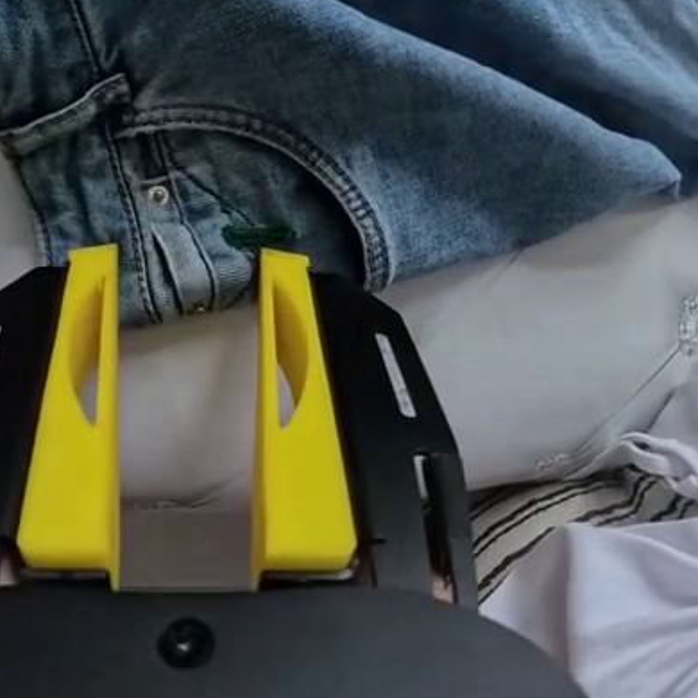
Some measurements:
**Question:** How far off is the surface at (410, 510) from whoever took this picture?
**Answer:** 0.078 meters

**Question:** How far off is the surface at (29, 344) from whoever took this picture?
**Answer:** 0.080 meters

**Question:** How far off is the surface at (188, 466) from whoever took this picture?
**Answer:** 0.172 meters

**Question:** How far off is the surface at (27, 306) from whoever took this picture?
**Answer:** 0.086 meters

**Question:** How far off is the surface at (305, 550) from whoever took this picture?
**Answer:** 0.069 meters

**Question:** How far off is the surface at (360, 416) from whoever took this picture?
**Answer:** 0.088 meters

